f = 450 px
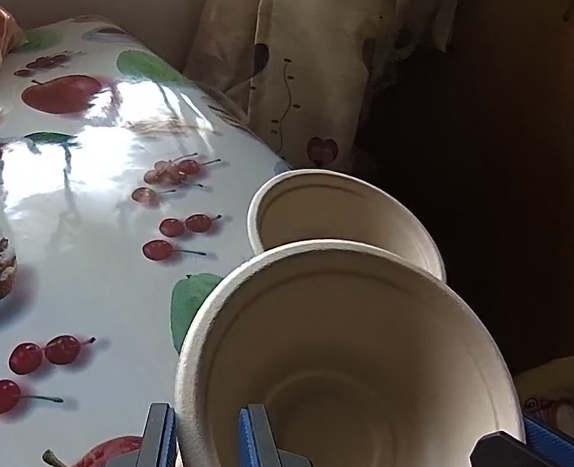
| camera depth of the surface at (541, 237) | 32.2 inches |
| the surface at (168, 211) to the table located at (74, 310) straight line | 4.4 inches |
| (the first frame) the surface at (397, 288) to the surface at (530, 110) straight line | 32.0 inches |
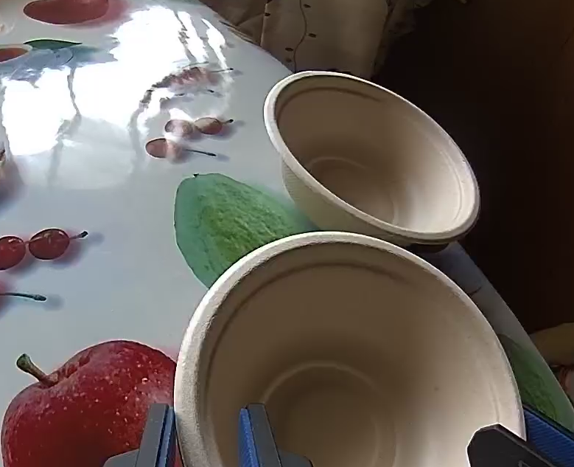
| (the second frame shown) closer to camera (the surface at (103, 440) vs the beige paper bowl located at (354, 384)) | the surface at (103, 440) |
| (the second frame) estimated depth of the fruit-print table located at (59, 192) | 8.3 inches |
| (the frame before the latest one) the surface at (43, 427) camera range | 7.0 inches |
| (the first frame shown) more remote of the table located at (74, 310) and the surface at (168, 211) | the surface at (168, 211) |
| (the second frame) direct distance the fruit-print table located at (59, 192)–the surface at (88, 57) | 6.1 inches |
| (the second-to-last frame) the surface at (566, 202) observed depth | 30.3 inches |
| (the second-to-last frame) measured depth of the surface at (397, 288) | 7.0 inches |
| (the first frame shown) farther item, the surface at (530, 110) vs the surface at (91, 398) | the surface at (530, 110) |
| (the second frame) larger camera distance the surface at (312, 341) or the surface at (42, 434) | the surface at (312, 341) |
